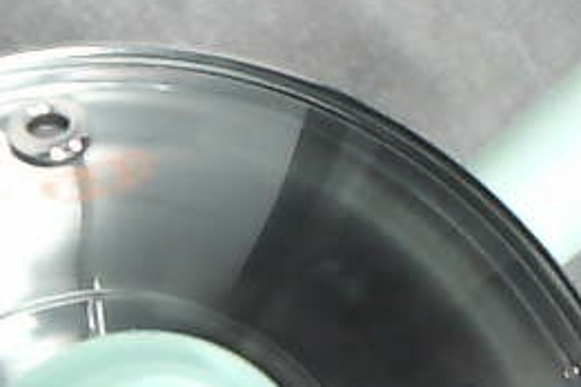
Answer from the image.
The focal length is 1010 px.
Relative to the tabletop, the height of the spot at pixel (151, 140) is 0.13 metres.
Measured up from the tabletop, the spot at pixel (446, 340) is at 0.12 metres.
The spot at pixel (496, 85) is 0.00 metres above the tabletop.
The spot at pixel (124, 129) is 0.13 metres above the tabletop.
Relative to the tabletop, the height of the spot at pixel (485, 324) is 0.13 metres.
